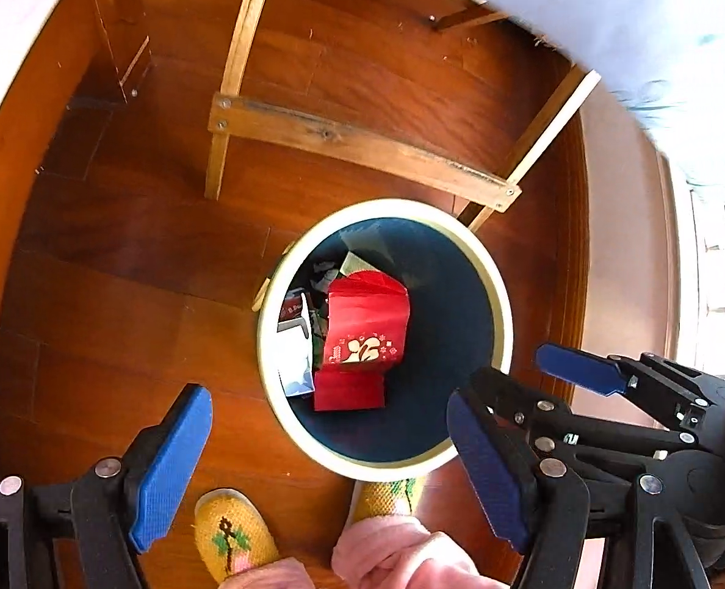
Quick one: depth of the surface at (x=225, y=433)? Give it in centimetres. 47.3 centimetres
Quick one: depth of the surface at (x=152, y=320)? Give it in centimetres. 44.3 centimetres
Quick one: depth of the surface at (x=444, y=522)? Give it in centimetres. 59.0 centimetres
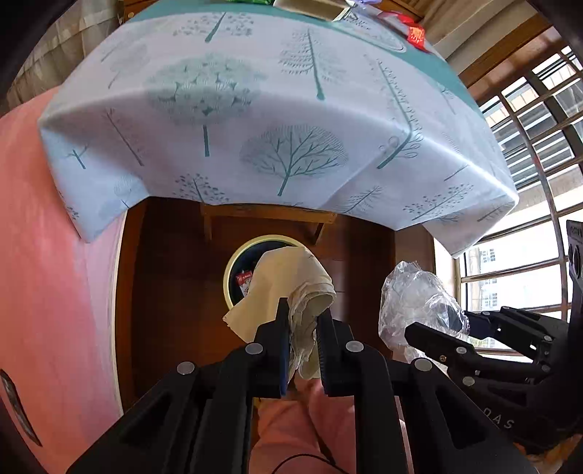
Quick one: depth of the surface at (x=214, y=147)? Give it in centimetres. 17.1 centimetres
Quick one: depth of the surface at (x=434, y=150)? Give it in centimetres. 17.6 centimetres
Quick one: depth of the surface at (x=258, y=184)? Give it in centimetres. 24.2 centimetres
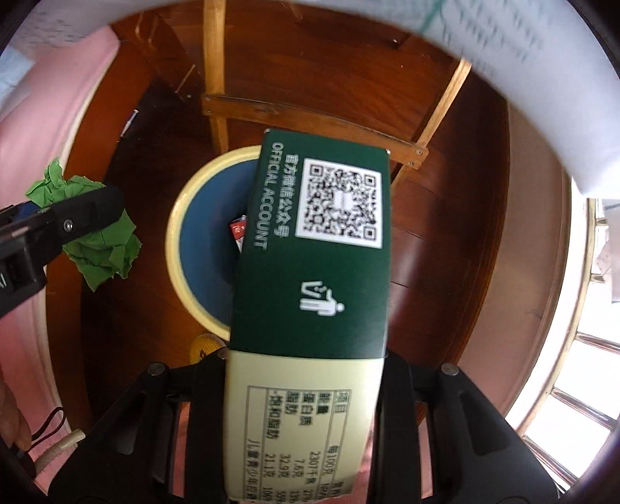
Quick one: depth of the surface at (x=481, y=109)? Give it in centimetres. 50.5 centimetres
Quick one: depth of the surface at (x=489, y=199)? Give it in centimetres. 51.0 centimetres
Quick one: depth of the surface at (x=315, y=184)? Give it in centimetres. 6.7 centimetres
